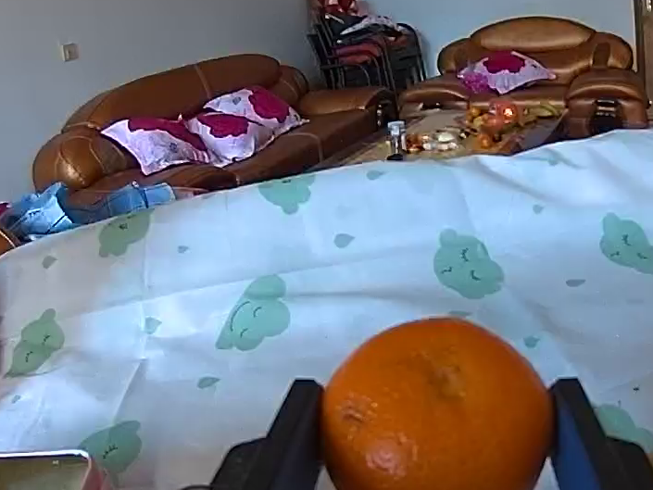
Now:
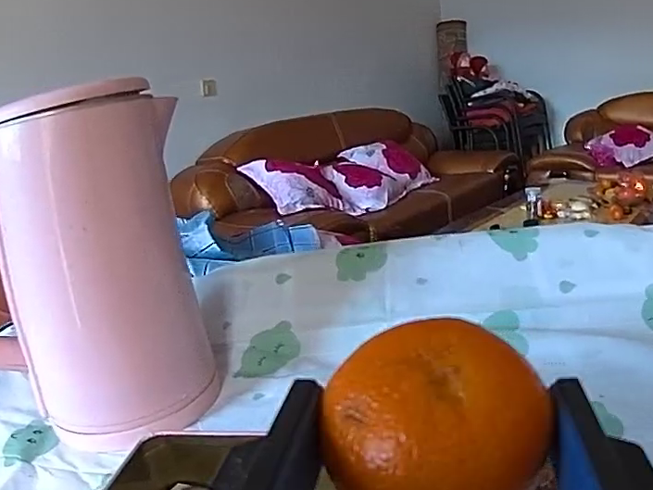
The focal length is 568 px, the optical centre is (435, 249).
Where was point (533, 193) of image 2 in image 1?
[395, 127]
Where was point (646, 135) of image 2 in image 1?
[521, 61]
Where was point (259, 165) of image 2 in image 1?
[123, 125]
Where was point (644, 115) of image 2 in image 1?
[519, 40]
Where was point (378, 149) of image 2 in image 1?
[244, 96]
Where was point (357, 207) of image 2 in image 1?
[223, 157]
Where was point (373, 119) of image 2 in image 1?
[240, 65]
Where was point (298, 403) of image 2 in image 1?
on the gripper
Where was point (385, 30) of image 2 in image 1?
out of view
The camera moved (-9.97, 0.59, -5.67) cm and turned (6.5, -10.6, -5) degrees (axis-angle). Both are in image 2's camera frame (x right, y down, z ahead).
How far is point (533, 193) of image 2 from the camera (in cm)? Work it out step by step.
In image 1: (395, 127)
Lens distortion: small
Without the rotation = (395, 127) rotated by (-6.5, 10.6, 5) degrees = (508, 194)
Shift in x = 508 - 533 = -25 px
Pixels from centre = 508 - 435 = 73 px
Depth = (focal length · move right - pixels from centre · move ahead) / shift = (568 · (-9.97) - 73 · (-5.67)) / (-25) = (-5662.96 - (-413.91)) / (-25) = -5249.05 / (-25) = 210.0 cm
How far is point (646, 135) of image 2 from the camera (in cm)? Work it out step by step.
In image 1: (521, 61)
Lens distortion: too large to triangulate
Depth by eye ≈ 343.2 cm
